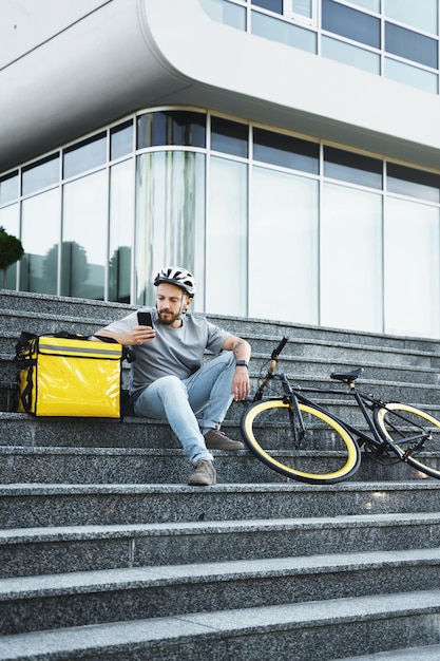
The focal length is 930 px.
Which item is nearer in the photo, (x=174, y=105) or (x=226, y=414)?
(x=226, y=414)

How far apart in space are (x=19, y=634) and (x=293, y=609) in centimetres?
141

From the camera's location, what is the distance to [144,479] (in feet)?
18.9

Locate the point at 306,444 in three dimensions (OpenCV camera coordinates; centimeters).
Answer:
(64, 84, 684)

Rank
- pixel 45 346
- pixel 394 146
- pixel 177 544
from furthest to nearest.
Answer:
pixel 394 146, pixel 45 346, pixel 177 544

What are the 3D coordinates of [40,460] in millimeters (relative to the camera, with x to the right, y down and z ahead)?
(-1041, 756, 5375)

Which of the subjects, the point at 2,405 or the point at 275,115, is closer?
the point at 2,405

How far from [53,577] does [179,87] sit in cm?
842

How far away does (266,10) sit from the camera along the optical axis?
12750 mm

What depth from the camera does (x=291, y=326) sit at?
10.3m

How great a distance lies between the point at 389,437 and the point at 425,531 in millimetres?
1130

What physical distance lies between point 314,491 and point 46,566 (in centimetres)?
190

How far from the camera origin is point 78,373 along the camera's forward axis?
5867 mm

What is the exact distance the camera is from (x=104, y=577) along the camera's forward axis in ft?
14.6

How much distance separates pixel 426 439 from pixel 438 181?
29.3ft

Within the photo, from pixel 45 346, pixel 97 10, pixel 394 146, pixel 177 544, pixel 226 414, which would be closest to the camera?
pixel 177 544

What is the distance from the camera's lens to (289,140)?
13461 mm

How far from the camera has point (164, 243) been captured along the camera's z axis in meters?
12.5

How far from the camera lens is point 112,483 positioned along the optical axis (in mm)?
5656

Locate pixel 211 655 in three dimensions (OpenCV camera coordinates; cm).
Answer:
(-4, 147, 418)

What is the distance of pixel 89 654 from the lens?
3859mm

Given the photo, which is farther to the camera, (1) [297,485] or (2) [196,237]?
(2) [196,237]

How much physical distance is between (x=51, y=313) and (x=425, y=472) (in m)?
3.76
